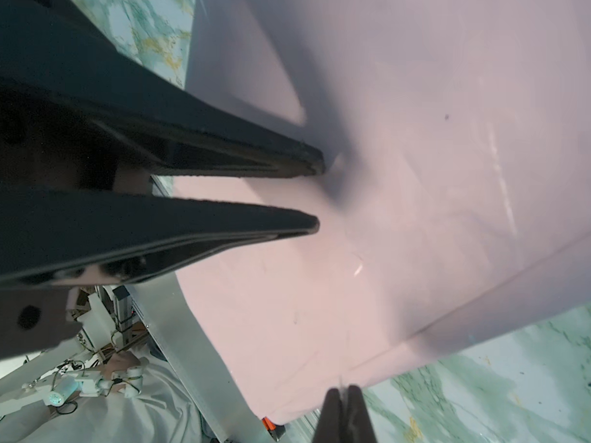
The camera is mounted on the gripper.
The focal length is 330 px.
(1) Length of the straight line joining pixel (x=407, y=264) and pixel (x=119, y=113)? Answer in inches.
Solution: Approximately 3.3 in.
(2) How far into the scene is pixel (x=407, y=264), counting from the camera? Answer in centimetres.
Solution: Approximately 9.2 cm.
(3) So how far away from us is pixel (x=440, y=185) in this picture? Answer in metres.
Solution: Approximately 0.074 m.
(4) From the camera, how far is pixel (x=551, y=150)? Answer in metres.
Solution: Approximately 0.055 m.
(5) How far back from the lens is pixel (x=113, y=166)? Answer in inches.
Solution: Approximately 4.7 in.
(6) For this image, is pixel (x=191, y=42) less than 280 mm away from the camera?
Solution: Yes.
